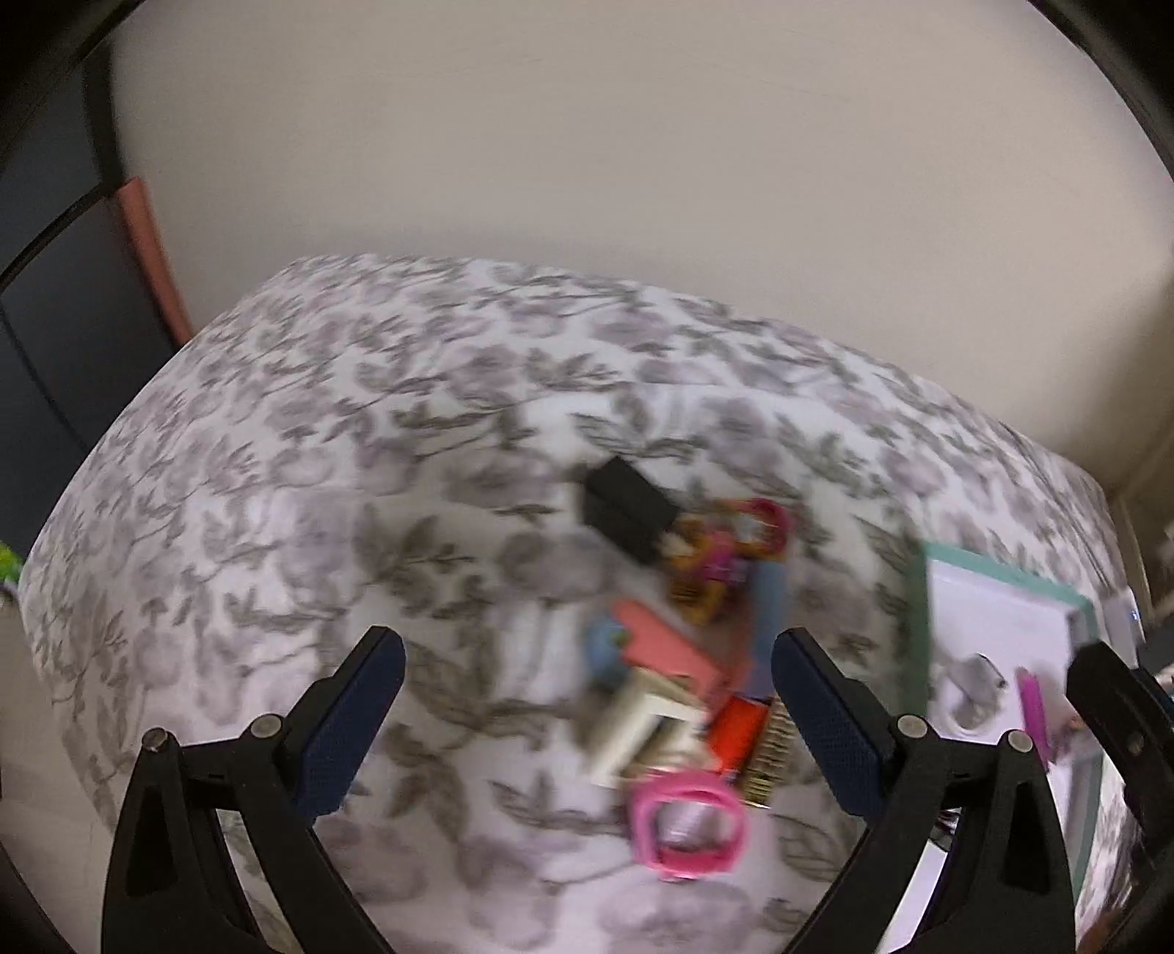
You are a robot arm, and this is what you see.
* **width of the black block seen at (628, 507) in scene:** 5.1 cm.
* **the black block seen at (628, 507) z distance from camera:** 22.7 cm.
